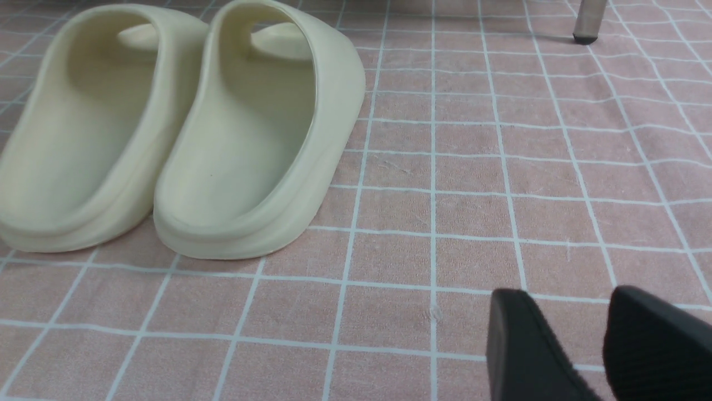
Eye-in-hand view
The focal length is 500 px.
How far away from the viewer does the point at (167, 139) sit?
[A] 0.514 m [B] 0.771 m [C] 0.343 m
[C]
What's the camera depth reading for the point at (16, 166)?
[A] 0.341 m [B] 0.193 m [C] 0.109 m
[A]
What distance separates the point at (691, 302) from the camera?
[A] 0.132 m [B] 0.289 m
[B]
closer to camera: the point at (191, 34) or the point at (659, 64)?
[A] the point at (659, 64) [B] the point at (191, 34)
[B]
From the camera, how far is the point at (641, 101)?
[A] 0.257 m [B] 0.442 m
[B]
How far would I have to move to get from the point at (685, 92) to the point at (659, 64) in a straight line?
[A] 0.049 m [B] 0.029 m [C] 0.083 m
[A]
